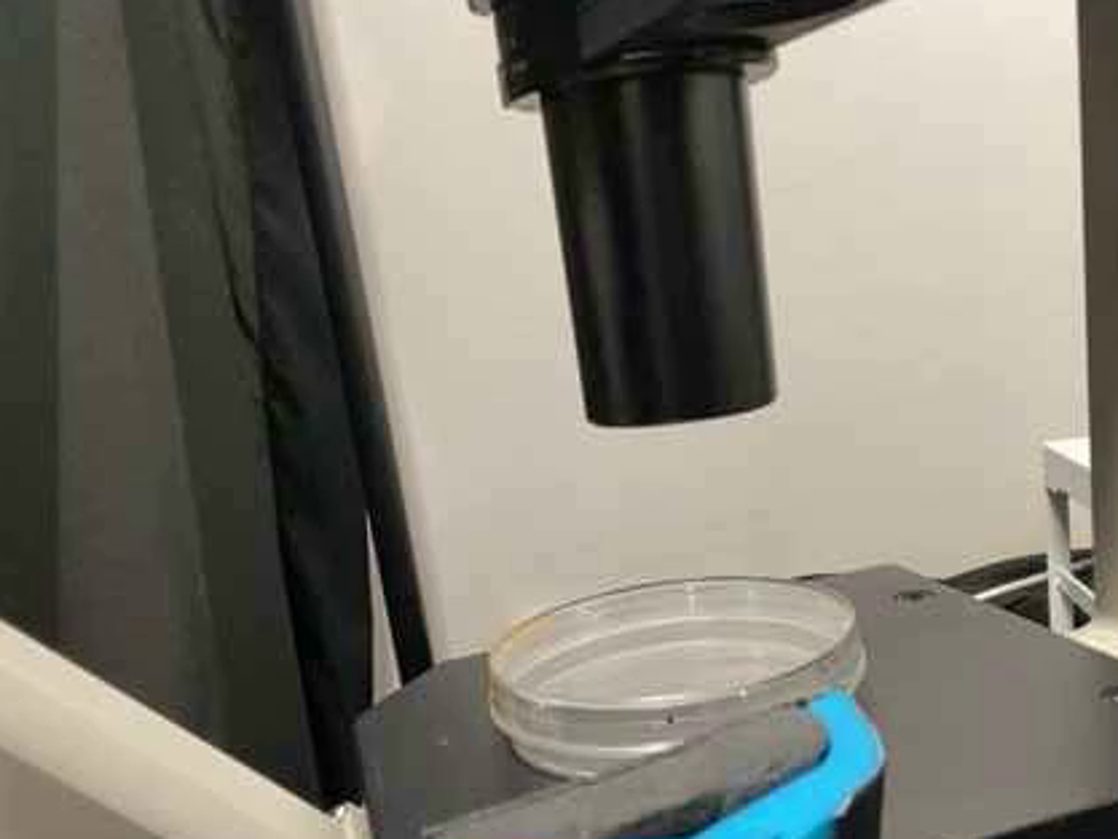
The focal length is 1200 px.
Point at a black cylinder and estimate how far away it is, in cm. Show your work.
Pixel: (644, 143)
Endpoints: (641, 71), (679, 420)
Apparent size = √((679 − 641)² + (420 − 71)²) = 351 px
Actual size ≈ 7.1 cm
Distance = focal length × actual size ÷ apparent size = 1200 × 7.1 ÷ 351 = 24.3 cm
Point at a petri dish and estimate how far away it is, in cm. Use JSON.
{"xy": [615, 679], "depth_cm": 29.1}
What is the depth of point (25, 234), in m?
0.745
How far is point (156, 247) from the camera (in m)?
0.852
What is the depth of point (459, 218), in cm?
96.1
